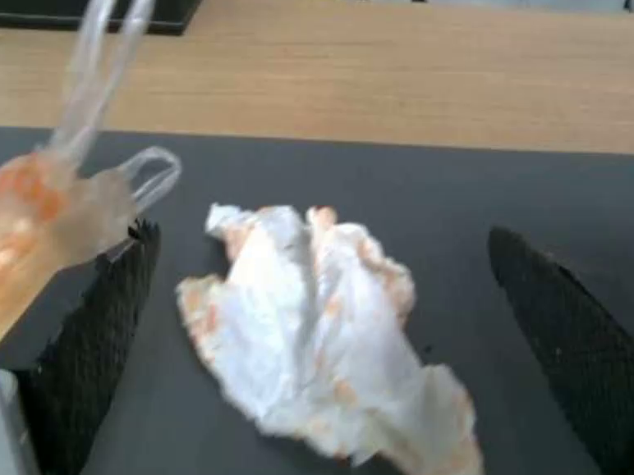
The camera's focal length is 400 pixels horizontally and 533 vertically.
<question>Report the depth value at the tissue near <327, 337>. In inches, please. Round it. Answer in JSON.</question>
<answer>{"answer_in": 6}</answer>
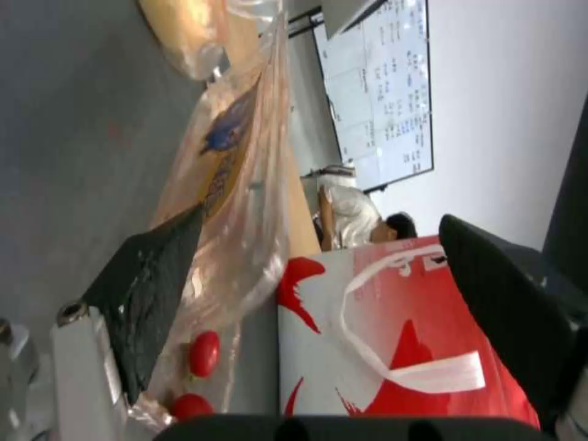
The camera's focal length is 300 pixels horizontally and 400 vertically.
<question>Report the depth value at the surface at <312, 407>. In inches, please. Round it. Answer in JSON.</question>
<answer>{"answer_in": 14}</answer>
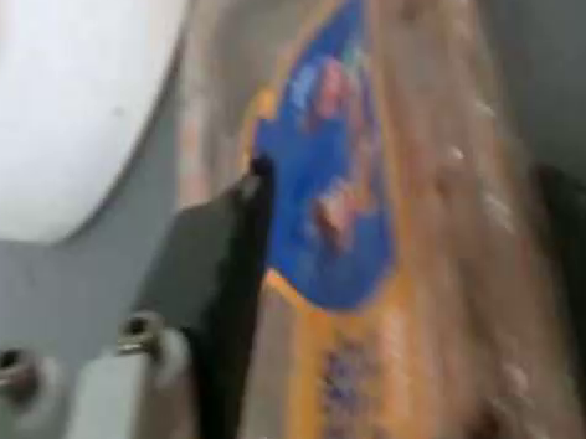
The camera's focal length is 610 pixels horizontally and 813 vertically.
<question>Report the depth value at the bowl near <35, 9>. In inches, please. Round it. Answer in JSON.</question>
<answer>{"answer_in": 9}</answer>
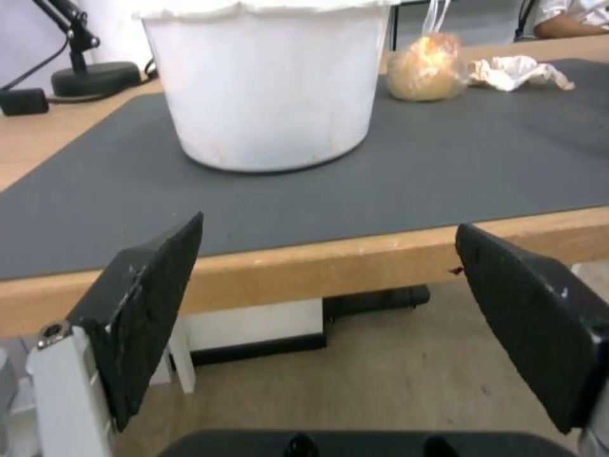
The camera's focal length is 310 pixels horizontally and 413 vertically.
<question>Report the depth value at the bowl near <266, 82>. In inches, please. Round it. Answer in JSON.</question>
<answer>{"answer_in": 8}</answer>
